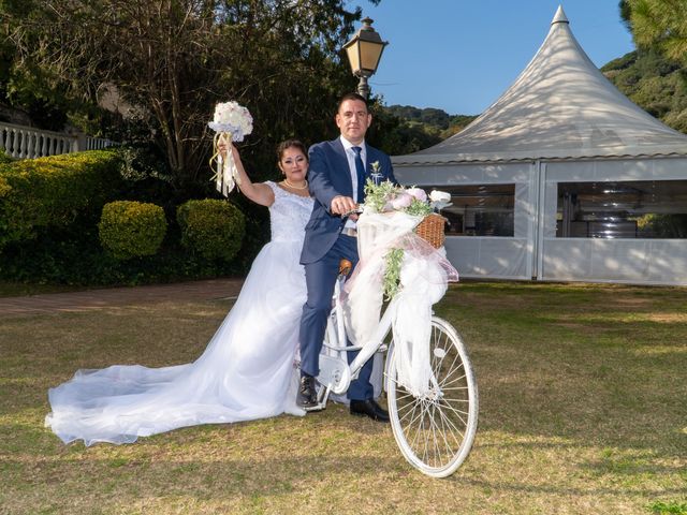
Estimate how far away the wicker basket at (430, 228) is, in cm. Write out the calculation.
Opposite edges: (436, 213), (436, 248)
Real size ≈ 18.1 cm
Size in pixels = 248 - 213 = 35 px
Focal length ≈ 610 px
Distance = focal length · real size / size in pixels = 610 · 18.1 / 35 = 315.5 cm
